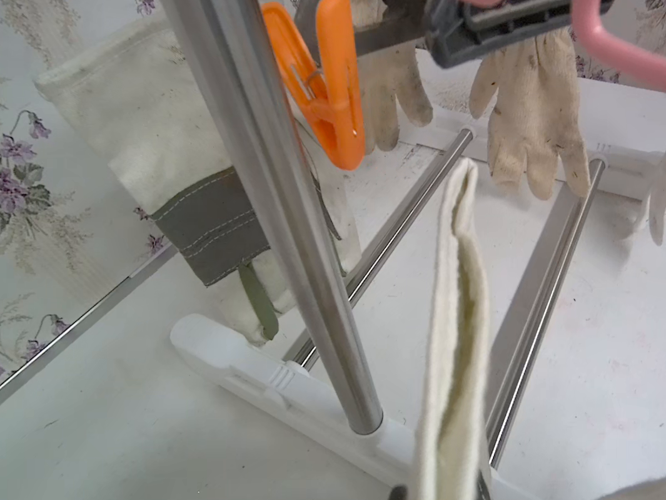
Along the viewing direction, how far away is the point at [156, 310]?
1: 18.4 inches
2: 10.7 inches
1
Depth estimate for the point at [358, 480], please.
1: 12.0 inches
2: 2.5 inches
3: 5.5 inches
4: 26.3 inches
1
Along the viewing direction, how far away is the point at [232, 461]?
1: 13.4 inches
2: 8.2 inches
1
